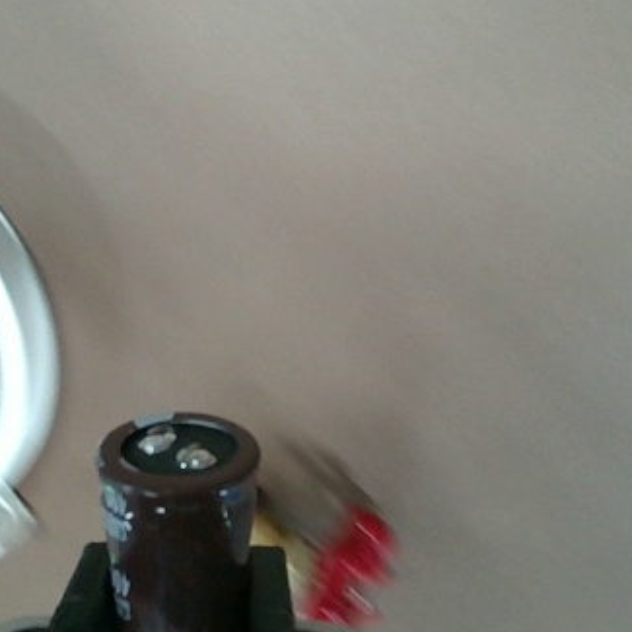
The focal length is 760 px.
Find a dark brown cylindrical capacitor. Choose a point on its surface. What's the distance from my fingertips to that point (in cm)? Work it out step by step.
Where the fingertips would meet: at (182, 614), depth ≈ 16.4 cm
Dark brown cylindrical capacitor: at (179, 555), depth ≈ 12.6 cm
Ahead = object depth - fingertip depth = 12.6 - 16.4 = -3.8 cm
Right of the fingertips ≈ 0.2 cm
Down from the fingertips ≈ -2.4 cm
Total distance = √(ahead² + right² + down²) = √((-3.8)² + 0.2² + (-2.4)²) = 4.5 cm
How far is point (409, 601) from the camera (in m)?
0.275
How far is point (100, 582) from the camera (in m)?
0.143
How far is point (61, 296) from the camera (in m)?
0.268
